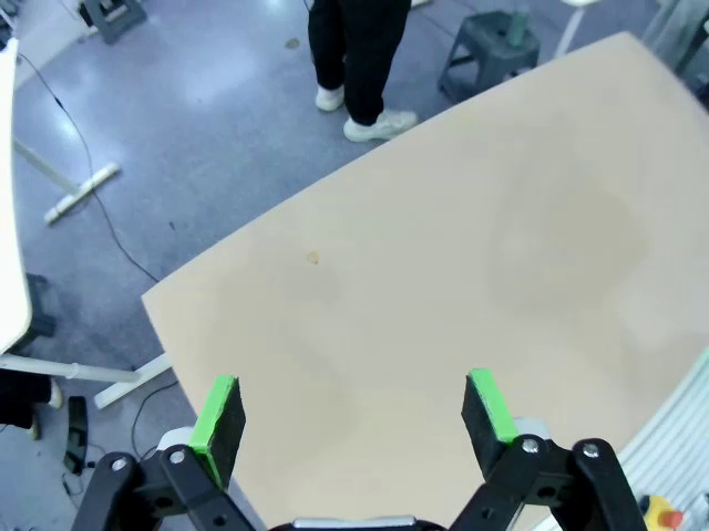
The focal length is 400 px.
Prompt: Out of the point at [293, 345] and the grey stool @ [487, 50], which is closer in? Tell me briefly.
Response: The closer one is the point at [293, 345].

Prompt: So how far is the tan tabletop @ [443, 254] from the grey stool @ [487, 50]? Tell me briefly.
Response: I'd say 1098 millimeters.

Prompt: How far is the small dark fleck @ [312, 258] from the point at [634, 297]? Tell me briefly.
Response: Close to 500 millimeters.

